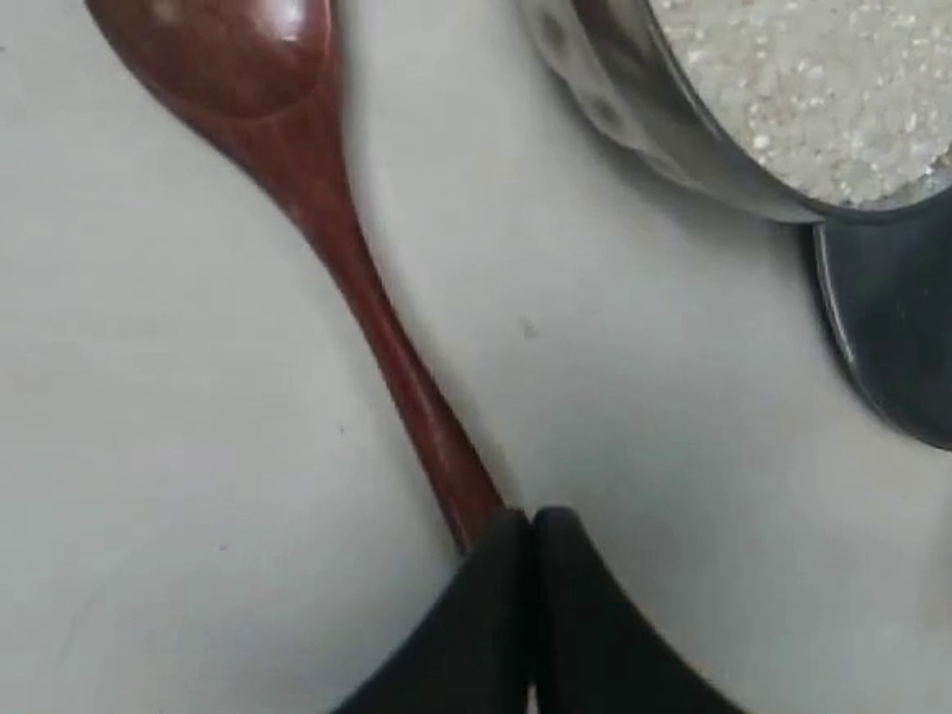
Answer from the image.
<question>Suppose I mirror this picture across its vertical axis. Would the reddish-brown spoon at column 249, row 69 then appear on the left or right? Answer in JSON.</question>
<answer>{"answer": "right"}</answer>
<question>Should a stitched panorama frame go on the left or right edge to reveal more space on the side of the gripper opposite the reddish-brown spoon at column 249, row 69? Answer in JSON.</question>
<answer>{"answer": "right"}</answer>
